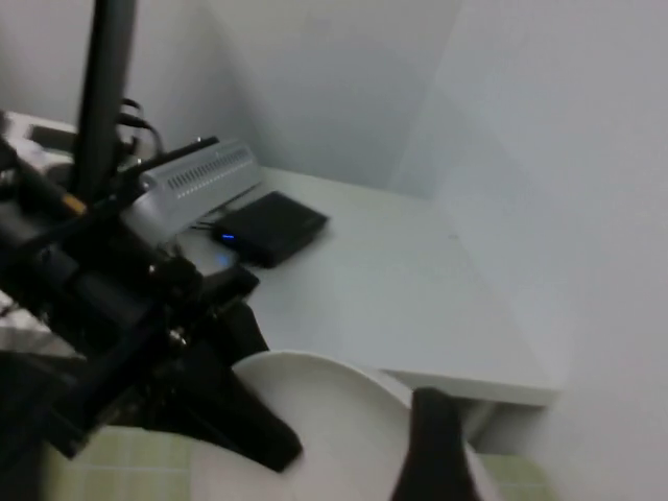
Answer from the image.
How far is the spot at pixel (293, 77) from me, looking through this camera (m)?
1.26
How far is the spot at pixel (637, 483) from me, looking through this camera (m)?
0.77
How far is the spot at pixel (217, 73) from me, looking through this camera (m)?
1.21
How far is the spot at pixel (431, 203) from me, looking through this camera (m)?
1.33
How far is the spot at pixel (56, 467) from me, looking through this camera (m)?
0.63
